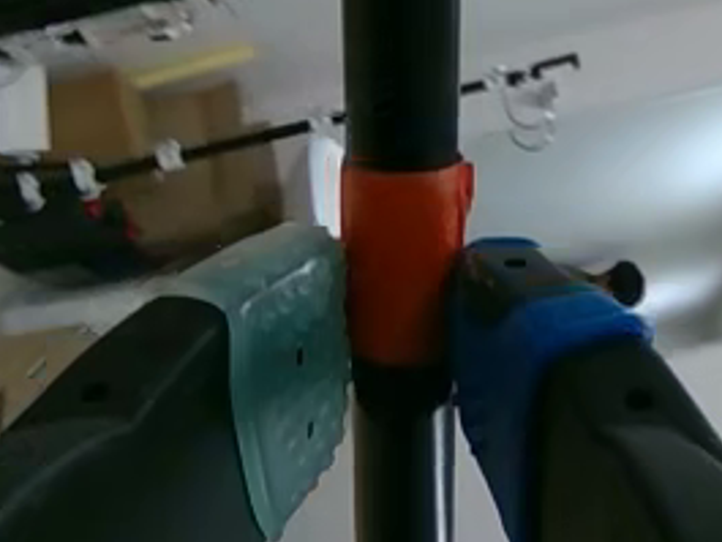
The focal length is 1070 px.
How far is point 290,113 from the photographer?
2.720 metres

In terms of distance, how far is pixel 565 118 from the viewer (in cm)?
263.1

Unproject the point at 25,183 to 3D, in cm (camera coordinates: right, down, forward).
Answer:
(-57.8, -15.4, 194.3)

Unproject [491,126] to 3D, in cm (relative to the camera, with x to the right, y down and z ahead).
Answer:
(33.2, -36.5, 267.0)

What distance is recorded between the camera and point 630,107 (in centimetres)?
260.0

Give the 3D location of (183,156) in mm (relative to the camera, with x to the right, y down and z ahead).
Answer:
(-294, -195, 1857)

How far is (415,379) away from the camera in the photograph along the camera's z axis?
0.114 metres

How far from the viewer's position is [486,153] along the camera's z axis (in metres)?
2.660

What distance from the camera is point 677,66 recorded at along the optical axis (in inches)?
101.18

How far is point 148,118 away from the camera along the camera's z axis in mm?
2485

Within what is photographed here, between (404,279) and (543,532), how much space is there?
2.9 cm

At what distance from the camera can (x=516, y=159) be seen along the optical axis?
8.690 ft

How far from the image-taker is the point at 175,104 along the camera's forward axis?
2.517 meters

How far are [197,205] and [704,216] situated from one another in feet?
4.001
